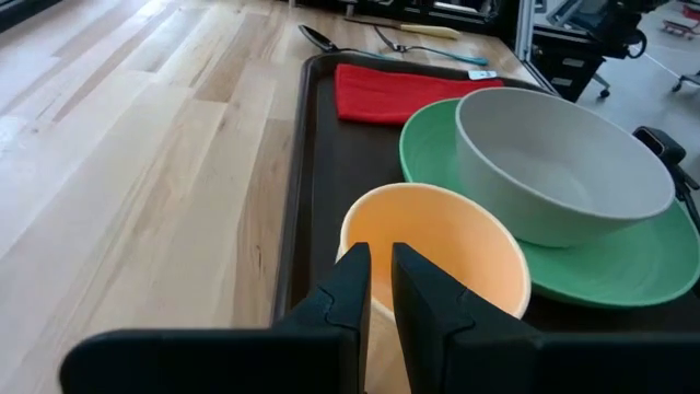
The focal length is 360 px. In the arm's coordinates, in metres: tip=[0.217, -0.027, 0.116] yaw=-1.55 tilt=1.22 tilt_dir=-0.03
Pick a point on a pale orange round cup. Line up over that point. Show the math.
Pale orange round cup: at (417, 213)
Going straight down, the gripper lands: below the image
Gap right in the image ≈ 0.031 m
Gap up in the image ≈ 0.070 m
Image right, in the arm's axes = (cos(yaw), sin(yaw)) = (cos(-1.55), sin(-1.55)) = (0.021, -1.000)
Image up, in the arm's axes = (-sin(yaw), cos(yaw)) = (1.000, 0.021)
Move = gap right × image right + gap up × image up = 0.031 × (0.021, -1.000) + 0.070 × (1.000, 0.021) = (0.071, -0.030) m
Goal = tip + move = (0.217, -0.027) + (0.071, -0.030) = (0.288, -0.057) m
Distance to move = √(0.071² + (-0.030)²) = 0.077 m
Lined up before the move (within 0.02 m)? 0.077 ≥ 0.02, so no
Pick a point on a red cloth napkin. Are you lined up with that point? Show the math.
Red cloth napkin: at (380, 96)
Going straight down, the gripper lands: below the image
Gap right in the image ≈ 0.037 m
Gap up in the image ≈ 0.341 m
Image right, in the arm's axes = (cos(yaw), sin(yaw)) = (cos(-1.55), sin(-1.55)) = (0.021, -1.000)
Image up, in the arm's axes = (-sin(yaw), cos(yaw)) = (1.000, 0.021)
Move = gap right × image right + gap up × image up = 0.037 × (0.021, -1.000) + 0.341 × (1.000, 0.021) = (0.342, -0.030) m
Goal = tip + move = (0.217, -0.027) + (0.342, -0.030) = (0.559, -0.057) m
Distance to move = √(0.342² + (-0.030)²) = 0.343 m
Lined up (within 0.02 m)? 0.343 ≥ 0.02, so no
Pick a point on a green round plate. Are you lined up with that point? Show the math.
Green round plate: at (630, 269)
Going straight down, the gripper lands: below the image
Gap right in the image ≈ 0.225 m
Gap up in the image ≈ 0.104 m
Image right, in the arm's axes = (cos(yaw), sin(yaw)) = (cos(-1.55), sin(-1.55)) = (0.021, -1.000)
Image up, in the arm's axes = (-sin(yaw), cos(yaw)) = (1.000, 0.021)
Move = gap right × image right + gap up × image up = 0.225 × (0.021, -1.000) + 0.104 × (1.000, 0.021) = (0.109, -0.223) m
Goal = tip + move = (0.217, -0.027) + (0.109, -0.223) = (0.326, -0.250) m
Distance to move = √(0.109² + (-0.223)²) = 0.248 m
Lined up (within 0.02 m)? 0.248 ≥ 0.02, so no
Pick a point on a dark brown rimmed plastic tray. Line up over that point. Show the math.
Dark brown rimmed plastic tray: at (346, 151)
Going straight down, the gripper lands: below the image
Gap right in the image ≈ -0.001 m
Gap up in the image ≈ 0.230 m
Image right, in the arm's axes = (cos(yaw), sin(yaw)) = (cos(-1.55), sin(-1.55)) = (0.021, -1.000)
Image up, in the arm's axes = (-sin(yaw), cos(yaw)) = (1.000, 0.021)
Move = gap right × image right + gap up × image up = -0.001 × (0.021, -1.000) + 0.230 × (1.000, 0.021) = (0.230, 0.006) m
Goal = tip + move = (0.217, -0.027) + (0.230, 0.006) = (0.447, -0.021) m
Distance to move = √(0.230² + 0.006²) = 0.230 m
Lined up before the move (within 0.02 m)? 0.230 ≥ 0.02, so no
